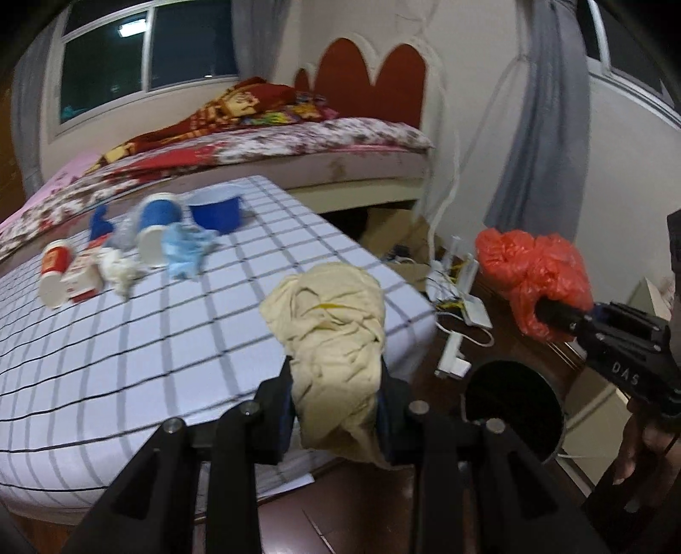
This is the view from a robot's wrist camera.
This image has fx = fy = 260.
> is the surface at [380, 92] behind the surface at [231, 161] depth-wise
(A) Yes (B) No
A
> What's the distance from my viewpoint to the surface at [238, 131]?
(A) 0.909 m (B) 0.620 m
A
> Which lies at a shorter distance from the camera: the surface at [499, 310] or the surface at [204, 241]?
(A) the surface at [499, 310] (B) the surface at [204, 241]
B
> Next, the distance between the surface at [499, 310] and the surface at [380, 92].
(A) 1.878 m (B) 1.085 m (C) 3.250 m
B
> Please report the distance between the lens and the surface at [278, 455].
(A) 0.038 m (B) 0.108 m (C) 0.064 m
C
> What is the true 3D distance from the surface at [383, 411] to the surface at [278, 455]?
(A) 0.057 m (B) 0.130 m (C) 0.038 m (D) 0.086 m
C
